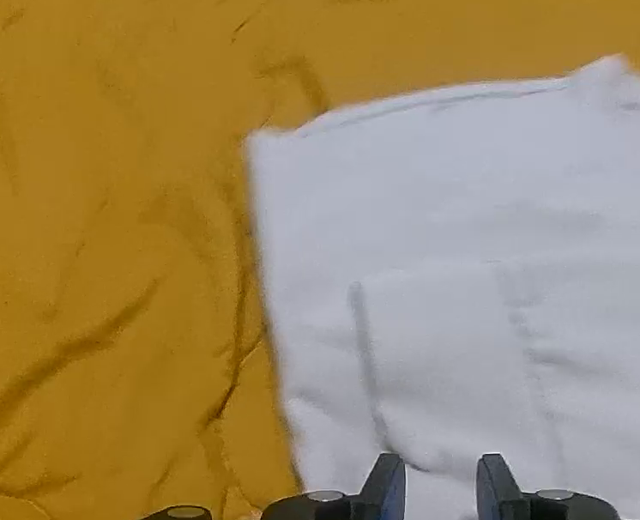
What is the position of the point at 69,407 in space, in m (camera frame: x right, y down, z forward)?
(-0.091, 0.050, 0.212)

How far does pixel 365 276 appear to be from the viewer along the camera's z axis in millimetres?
233

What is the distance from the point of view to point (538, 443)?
0.587ft

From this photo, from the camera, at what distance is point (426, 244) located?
243 mm

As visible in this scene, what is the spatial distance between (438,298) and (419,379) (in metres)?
0.033

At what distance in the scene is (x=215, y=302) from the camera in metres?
0.247

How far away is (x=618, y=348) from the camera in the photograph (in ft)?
0.679

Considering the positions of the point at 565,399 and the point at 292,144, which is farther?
the point at 292,144

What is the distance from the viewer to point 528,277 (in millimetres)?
228

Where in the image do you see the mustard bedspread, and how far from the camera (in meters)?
(9,172), 0.293 meters

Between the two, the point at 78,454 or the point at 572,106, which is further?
the point at 572,106

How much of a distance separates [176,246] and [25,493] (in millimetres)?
118

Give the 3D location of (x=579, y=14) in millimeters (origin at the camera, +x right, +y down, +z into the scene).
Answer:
(184, -187, 420)

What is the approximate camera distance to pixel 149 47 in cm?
36.3

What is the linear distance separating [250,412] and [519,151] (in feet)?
0.550

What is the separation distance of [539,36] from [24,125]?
1.058 feet

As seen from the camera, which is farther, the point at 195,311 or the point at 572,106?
the point at 572,106

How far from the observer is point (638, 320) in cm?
21.5
